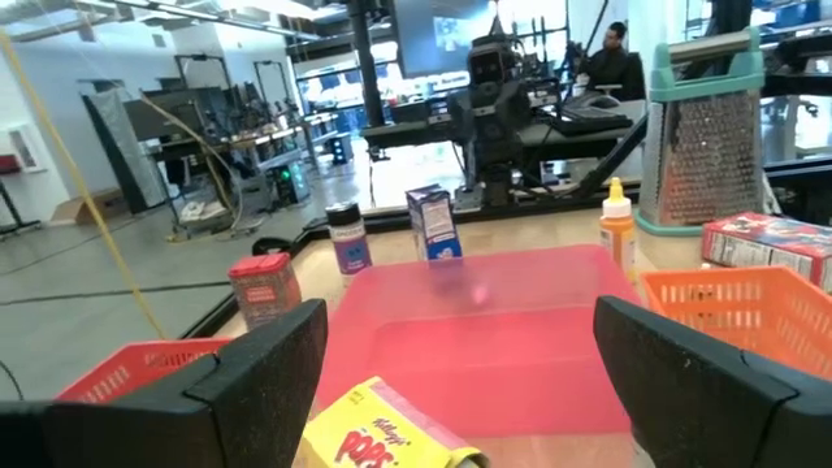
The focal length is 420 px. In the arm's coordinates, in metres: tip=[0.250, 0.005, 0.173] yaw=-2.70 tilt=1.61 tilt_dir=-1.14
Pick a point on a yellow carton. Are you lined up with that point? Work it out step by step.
Yellow carton: pixel (371, 433)
Going straight down, the gripper lands: below the image
Gap right in the image ~ -0.039 m
Gap up in the image ~ 0.028 m
Image right, in the arm's axes = (cos(yaw), sin(yaw)) = (cos(-2.70), sin(-2.70)) = (-0.904, -0.427)
Image up, in the arm's axes = (-sin(yaw), cos(yaw)) = (0.427, -0.904)
Move = gap right * image right + gap up * image up = -0.039 * (-0.904, -0.427) + 0.028 * (0.427, -0.904) = (0.047, -0.009) m
Goal = tip + move = (0.250, 0.005) + (0.047, -0.009) = (0.297, -0.004) m
Length of the move = sqrt(0.047**2 + (-0.009)**2) = 0.048 m
Lined up (within 0.02 m)? 0.048 >= 0.02, so no
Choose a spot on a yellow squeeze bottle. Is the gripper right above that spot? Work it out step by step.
Yellow squeeze bottle: pixel (616, 219)
Going straight down, the gripper lands: below the image
Gap right in the image ~ 0.182 m
Gap up in the image ~ 0.324 m
Image right, in the arm's axes = (cos(yaw), sin(yaw)) = (cos(-2.70), sin(-2.70)) = (-0.904, -0.427)
Image up, in the arm's axes = (-sin(yaw), cos(yaw)) = (0.427, -0.904)
Move = gap right * image right + gap up * image up = 0.182 * (-0.904, -0.427) + 0.324 * (0.427, -0.904) = (-0.026, -0.371) m
Goal = tip + move = (0.250, 0.005) + (-0.026, -0.371) = (0.224, -0.366) m
Length of the move = sqrt((-0.026)**2 + (-0.371)**2) = 0.372 m
Lined up (within 0.02 m)? 0.372 >= 0.02, so no
